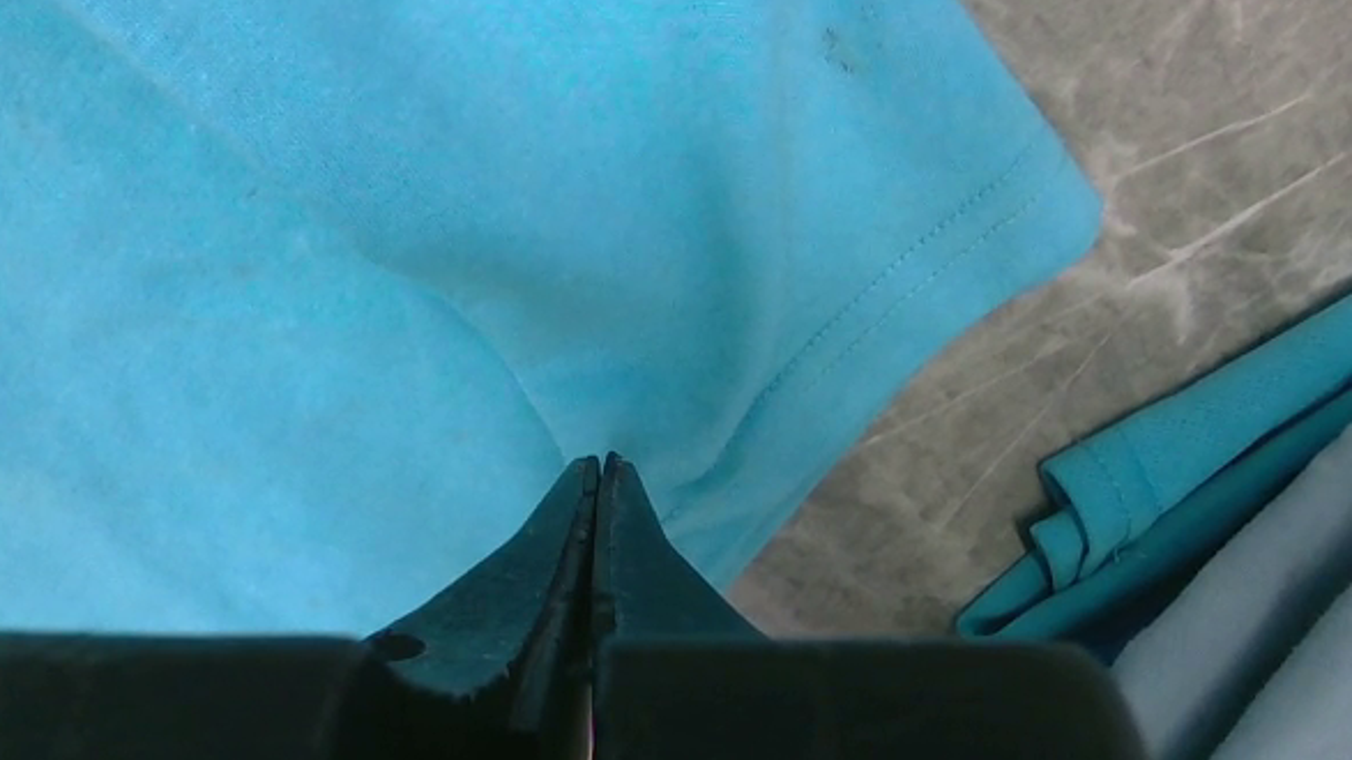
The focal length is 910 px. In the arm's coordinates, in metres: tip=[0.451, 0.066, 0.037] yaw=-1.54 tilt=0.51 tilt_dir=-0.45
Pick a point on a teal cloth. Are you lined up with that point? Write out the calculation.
Teal cloth: pixel (1159, 487)
Going straight down, the gripper lands at: (577, 425)
Error right in the image ~ 0.122 m
Error up in the image ~ -0.023 m
Image right, in the arm's axes = (cos(yaw), sin(yaw)) = (cos(-1.54), sin(-1.54)) = (0.031, -1.000)
Image up, in the arm's axes = (-sin(yaw), cos(yaw)) = (1.000, 0.031)
Move = error right * image right + error up * image up = 0.122 * (0.031, -1.000) + (-0.023) * (1.000, 0.031) = (-0.019, -0.123) m
Target = tip + move = (0.451, 0.066) + (-0.019, -0.123) = (0.432, -0.057) m
Distance to move = sqrt((-0.019)**2 + (-0.123)**2) = 0.124 m
Lined up (within 0.02 m)? 0.124 >= 0.02, so no
